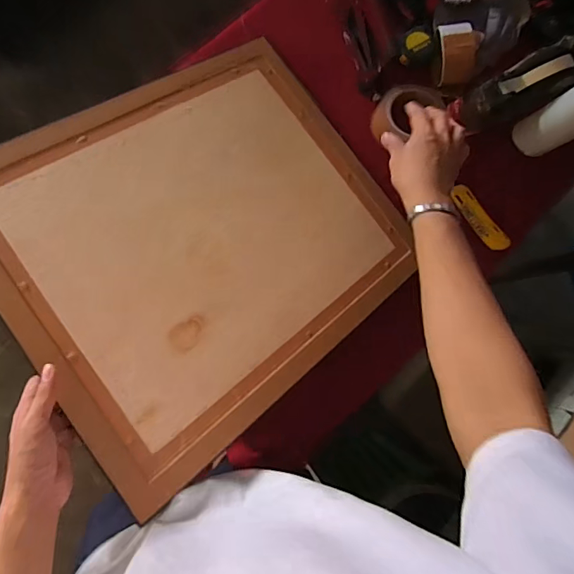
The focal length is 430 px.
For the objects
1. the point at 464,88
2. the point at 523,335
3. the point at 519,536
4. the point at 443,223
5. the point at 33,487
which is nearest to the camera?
the point at 519,536

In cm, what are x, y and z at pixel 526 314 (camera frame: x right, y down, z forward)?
(55.5, 5.8, 109.7)

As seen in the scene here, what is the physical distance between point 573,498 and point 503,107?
580mm

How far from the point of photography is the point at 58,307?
49.0cm

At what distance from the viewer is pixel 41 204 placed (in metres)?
0.50

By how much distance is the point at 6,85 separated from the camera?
133.8 centimetres

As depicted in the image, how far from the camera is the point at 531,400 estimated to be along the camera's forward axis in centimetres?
39.0

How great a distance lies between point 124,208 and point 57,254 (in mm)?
103

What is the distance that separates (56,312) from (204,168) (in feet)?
0.90

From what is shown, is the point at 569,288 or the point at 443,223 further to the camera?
the point at 569,288

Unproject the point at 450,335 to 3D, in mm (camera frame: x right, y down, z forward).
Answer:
(154, 44, 445)

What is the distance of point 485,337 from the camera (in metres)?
0.42

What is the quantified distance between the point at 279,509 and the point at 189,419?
0.14m

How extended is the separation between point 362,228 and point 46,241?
0.44 m

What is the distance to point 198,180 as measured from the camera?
59.3 centimetres

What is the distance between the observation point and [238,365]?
56.9 centimetres

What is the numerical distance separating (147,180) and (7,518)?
0.40 metres

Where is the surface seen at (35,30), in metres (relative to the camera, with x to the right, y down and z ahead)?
(-0.831, -0.843, 1.271)

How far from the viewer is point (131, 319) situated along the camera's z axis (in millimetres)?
529

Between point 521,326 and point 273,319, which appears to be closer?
point 273,319

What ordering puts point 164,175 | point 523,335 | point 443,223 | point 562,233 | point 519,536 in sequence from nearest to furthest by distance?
1. point 519,536
2. point 443,223
3. point 164,175
4. point 523,335
5. point 562,233

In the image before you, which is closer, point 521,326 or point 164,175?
point 164,175

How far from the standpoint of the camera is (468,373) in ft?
1.39
